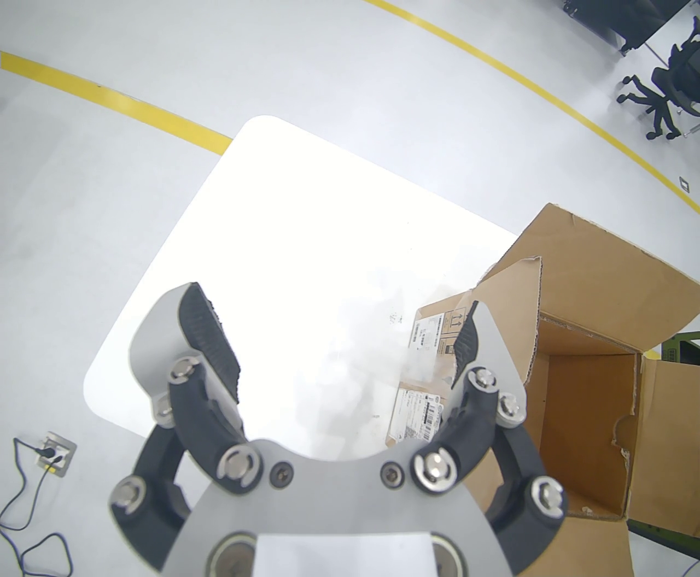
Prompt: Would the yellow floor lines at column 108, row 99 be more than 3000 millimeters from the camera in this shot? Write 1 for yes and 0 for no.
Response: 0

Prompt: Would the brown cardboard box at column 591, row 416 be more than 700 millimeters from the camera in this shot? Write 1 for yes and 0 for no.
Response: 0

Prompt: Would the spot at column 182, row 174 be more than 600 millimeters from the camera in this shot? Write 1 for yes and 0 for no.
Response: 1

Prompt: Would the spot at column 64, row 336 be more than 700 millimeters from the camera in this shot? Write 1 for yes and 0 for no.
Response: 1

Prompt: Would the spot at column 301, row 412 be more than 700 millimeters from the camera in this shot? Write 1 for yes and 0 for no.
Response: 0

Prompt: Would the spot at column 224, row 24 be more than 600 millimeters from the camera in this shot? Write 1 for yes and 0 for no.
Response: 1

